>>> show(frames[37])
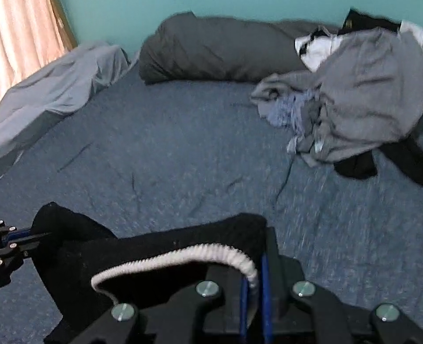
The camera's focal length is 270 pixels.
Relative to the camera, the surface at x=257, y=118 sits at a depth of 80.0 cm.
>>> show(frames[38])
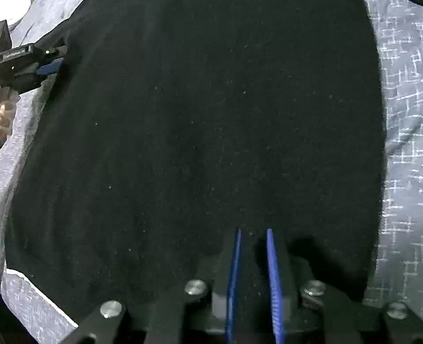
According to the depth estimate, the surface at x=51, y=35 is 43.0 cm from the camera.
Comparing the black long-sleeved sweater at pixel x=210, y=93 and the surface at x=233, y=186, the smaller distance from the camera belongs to the surface at x=233, y=186.
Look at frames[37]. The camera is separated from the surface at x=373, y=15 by 80.5 cm.
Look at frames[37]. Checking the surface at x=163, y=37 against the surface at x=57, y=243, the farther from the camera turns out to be the surface at x=163, y=37.
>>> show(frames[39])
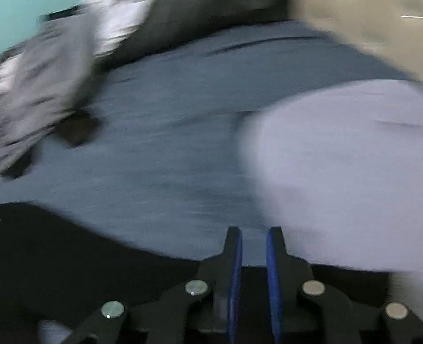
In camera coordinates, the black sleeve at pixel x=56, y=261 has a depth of 29.4 cm.
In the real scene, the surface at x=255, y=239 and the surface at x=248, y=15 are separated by 66.7 cm, point to point.
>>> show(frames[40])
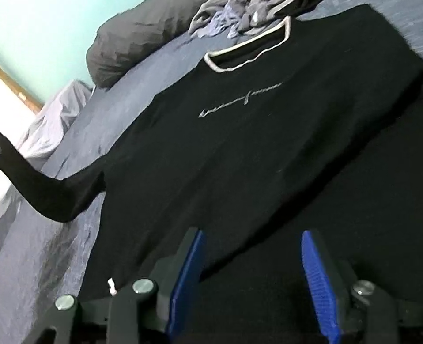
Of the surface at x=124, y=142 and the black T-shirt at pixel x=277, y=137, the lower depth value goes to the black T-shirt at pixel x=277, y=137.
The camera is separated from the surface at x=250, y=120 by 28.4 cm.
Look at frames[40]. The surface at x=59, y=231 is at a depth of 48.7 cm.
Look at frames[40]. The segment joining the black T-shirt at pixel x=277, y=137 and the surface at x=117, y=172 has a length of 27.0 cm.
